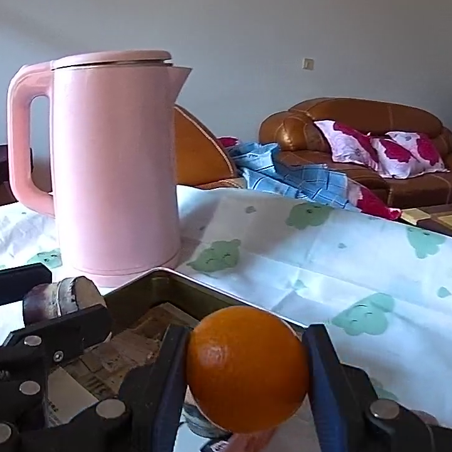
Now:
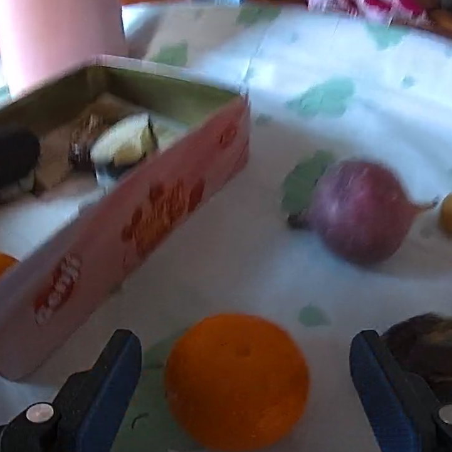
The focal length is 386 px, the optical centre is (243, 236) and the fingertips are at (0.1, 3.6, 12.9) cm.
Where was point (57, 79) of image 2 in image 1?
[126, 285]
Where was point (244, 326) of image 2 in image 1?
out of view
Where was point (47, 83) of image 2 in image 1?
[116, 289]
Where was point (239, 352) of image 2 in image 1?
out of view
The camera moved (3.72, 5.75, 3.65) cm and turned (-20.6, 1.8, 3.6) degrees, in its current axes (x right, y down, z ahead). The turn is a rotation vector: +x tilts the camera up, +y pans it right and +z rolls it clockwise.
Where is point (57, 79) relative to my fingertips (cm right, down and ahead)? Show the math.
Same point in image 1: (126, 285)
Lens distortion: too large to triangulate
Depth ≈ 24.5 cm
Right of the camera ≈ -13.7 cm
Down from the camera ≈ -11.6 cm
From the fingertips = (right, down, depth) − fingertips = (-13.7, -11.6, 24.5) − (0.1, 3.6, 12.9) = (-13.8, -15.2, 11.6) cm
Between the fingers? no
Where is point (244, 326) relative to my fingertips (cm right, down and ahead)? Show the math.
Same point in image 1: out of view, so can't triangulate
Depth ≈ 11.1 cm
Right of the camera = (x − centre x) × depth ÷ focal length = (244 − 243) × 11.1 ÷ 386 = 0.0 cm
Down from the camera = (y − centre y) × depth ÷ focal length = (326 − 236) × 11.1 ÷ 386 = 2.6 cm
From the fingertips = (right, down, depth) − fingertips = (0.0, 2.6, 11.1) − (0.1, 3.6, 12.9) = (-0.1, -1.0, -1.8) cm
Between the fingers? maybe
